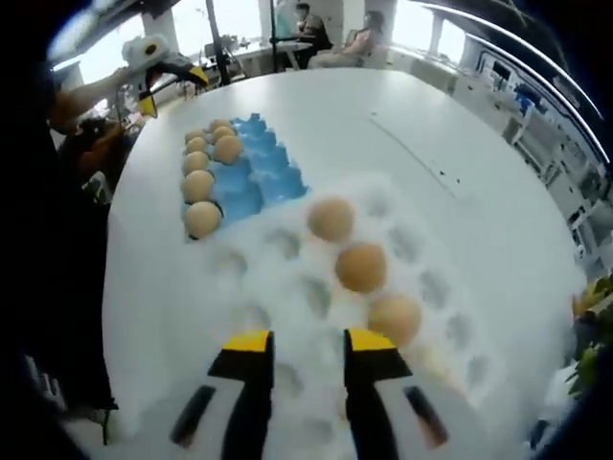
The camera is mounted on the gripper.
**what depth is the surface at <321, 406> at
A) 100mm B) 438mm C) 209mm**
A) 100mm

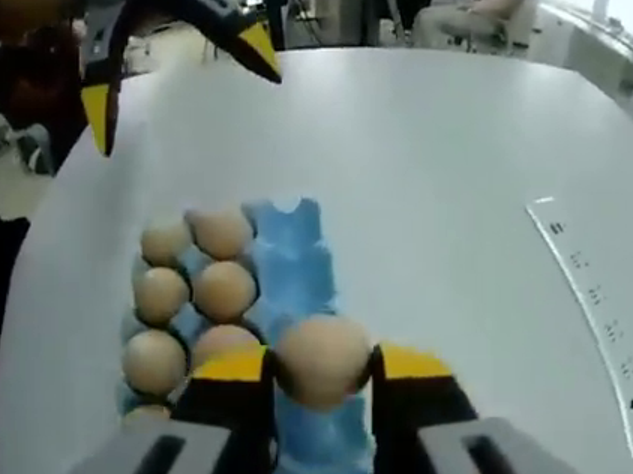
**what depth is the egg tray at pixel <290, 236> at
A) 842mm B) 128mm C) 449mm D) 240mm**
D) 240mm

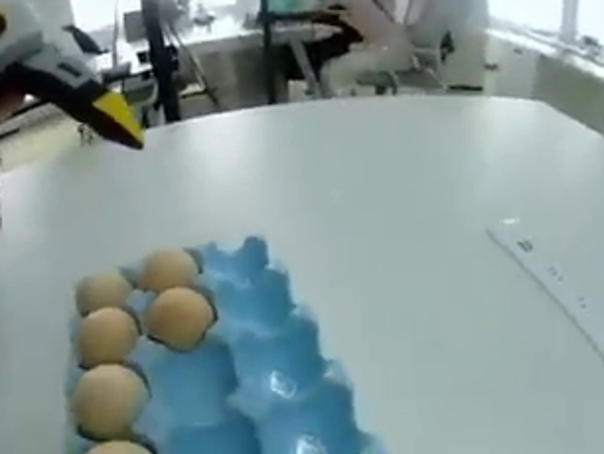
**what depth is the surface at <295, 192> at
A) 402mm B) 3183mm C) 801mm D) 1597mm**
A) 402mm

